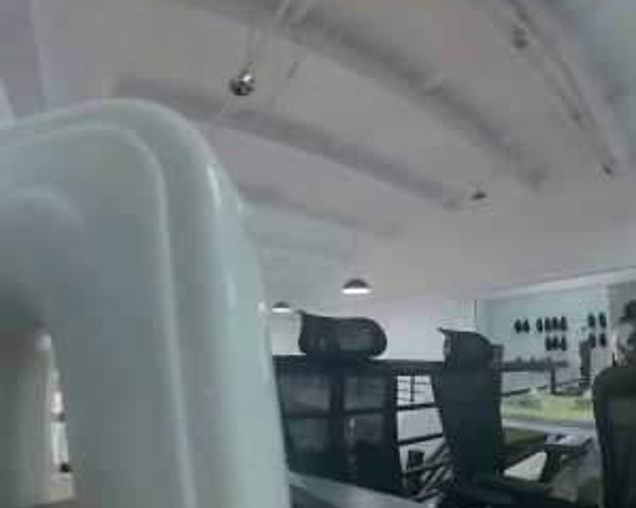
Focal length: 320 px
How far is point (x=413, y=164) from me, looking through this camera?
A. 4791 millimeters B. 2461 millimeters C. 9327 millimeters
A
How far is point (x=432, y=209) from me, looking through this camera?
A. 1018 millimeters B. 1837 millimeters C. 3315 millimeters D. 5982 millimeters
D
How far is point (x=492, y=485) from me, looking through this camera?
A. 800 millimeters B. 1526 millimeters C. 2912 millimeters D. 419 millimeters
A
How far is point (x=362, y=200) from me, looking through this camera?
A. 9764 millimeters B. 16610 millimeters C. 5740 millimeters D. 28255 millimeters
C
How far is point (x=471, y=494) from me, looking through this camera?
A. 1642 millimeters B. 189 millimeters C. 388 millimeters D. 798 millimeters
D
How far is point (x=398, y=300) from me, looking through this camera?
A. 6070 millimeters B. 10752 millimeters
A
